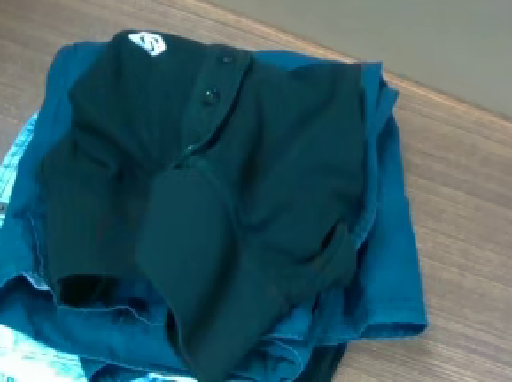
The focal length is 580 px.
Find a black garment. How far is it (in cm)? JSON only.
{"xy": [202, 172], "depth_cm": 31.1}
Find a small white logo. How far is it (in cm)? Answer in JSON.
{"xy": [147, 39], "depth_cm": 37.9}
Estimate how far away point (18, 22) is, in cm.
52.9
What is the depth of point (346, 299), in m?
0.38
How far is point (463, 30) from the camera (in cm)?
48.1
